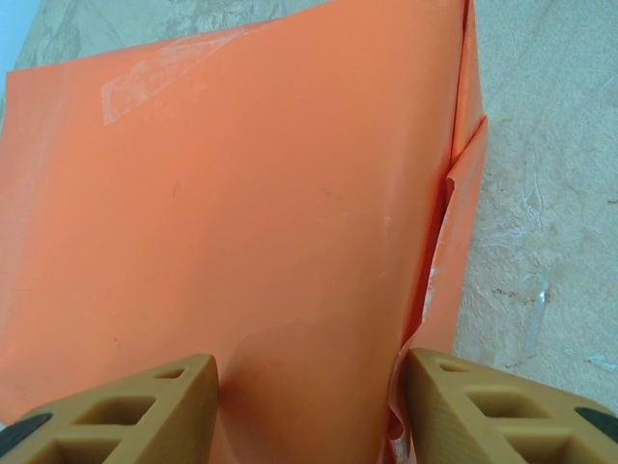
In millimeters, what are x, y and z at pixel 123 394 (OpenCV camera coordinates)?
(-35, 32, 72)

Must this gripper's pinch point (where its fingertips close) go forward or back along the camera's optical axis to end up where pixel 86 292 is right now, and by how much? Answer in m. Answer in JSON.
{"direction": "forward", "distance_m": 0.029}

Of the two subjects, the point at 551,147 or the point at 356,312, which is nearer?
the point at 356,312

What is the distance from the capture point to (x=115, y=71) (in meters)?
0.14

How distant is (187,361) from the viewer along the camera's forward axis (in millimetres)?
86

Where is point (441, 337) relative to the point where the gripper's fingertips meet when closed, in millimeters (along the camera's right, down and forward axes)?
(39, -3, 15)

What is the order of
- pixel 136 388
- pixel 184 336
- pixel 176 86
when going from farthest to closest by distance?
pixel 176 86 → pixel 184 336 → pixel 136 388

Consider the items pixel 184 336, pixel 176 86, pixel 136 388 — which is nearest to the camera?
pixel 136 388

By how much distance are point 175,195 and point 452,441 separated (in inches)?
3.67

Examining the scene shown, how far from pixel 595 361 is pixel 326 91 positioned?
114mm

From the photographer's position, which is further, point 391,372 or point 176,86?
point 176,86

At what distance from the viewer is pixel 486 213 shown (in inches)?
5.43

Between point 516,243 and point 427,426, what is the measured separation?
0.266ft

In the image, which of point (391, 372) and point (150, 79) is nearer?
point (391, 372)

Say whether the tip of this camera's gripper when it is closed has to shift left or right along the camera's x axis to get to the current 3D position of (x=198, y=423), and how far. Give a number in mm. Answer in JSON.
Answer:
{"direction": "left", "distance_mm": 23}

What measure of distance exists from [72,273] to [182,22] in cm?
20.3

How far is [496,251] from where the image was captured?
13.4 centimetres

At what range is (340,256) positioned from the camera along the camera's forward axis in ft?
0.27

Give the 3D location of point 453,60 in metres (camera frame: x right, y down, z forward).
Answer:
(0.034, -0.039, 0.086)

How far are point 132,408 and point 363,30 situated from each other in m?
0.10

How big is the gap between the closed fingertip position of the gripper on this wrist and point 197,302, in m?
0.03

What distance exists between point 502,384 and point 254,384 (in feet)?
0.17

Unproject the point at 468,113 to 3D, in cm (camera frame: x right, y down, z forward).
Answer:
(4.3, -3.0, 9.7)

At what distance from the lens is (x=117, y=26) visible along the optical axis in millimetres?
298

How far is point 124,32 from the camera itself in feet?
0.95

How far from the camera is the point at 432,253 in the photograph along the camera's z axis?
0.282ft

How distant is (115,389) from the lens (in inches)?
2.88
